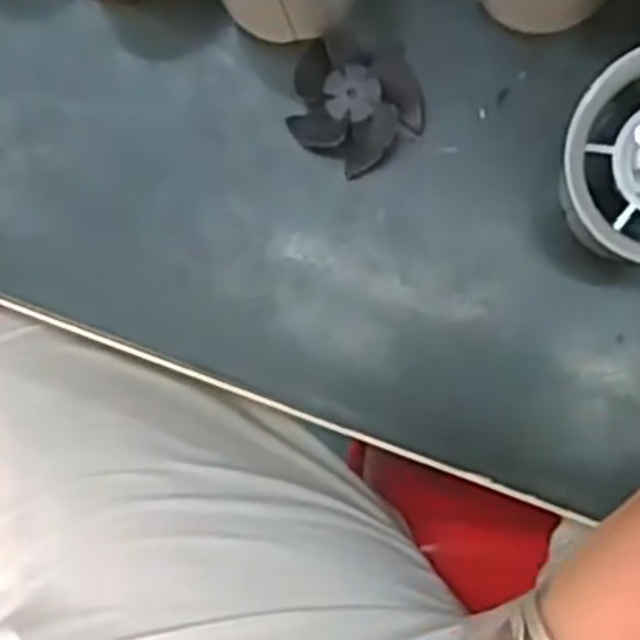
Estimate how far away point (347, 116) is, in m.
0.287
